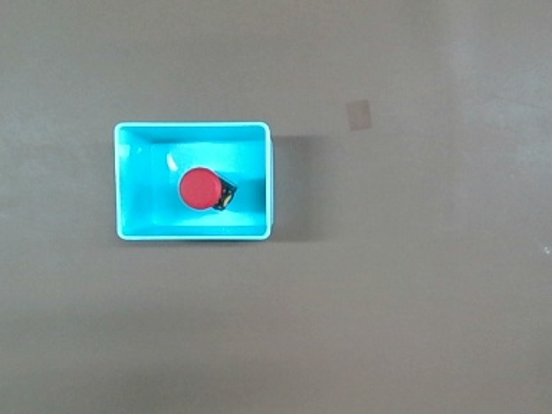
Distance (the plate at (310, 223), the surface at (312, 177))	not visible
the surface at (475, 373) depth estimate	22.3 in
the cyan bin depth (from camera)	23.5 in
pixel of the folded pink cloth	no folded pink cloth in this image
the surface at (76, 147) ↔ the surface at (22, 401) distance	11.1 in
